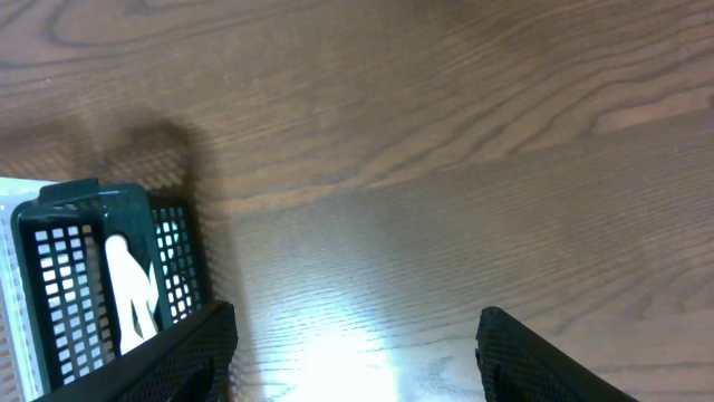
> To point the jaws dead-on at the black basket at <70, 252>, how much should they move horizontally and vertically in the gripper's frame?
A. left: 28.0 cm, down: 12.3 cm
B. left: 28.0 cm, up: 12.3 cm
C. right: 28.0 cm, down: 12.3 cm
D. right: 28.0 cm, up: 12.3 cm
A.
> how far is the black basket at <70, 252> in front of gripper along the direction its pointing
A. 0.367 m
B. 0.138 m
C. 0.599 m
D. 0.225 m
D.
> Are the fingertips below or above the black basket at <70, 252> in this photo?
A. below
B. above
A.
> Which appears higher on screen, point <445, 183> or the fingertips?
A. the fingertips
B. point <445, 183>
B.
